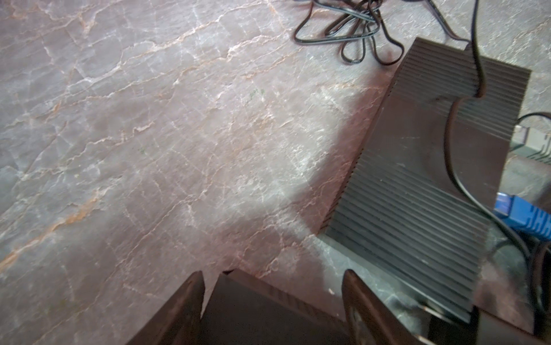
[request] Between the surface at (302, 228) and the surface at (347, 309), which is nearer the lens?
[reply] the surface at (347, 309)
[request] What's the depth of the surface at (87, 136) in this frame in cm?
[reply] 14.7 cm
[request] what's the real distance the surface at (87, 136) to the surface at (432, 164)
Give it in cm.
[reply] 23.1 cm
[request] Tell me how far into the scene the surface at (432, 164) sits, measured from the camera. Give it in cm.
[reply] 10.4 cm
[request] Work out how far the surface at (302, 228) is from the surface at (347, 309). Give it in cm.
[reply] 4.6 cm
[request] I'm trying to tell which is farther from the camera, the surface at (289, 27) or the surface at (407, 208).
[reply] the surface at (289, 27)
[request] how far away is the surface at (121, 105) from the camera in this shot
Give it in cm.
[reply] 15.4 cm
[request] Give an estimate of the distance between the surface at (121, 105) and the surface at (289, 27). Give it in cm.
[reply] 15.3 cm
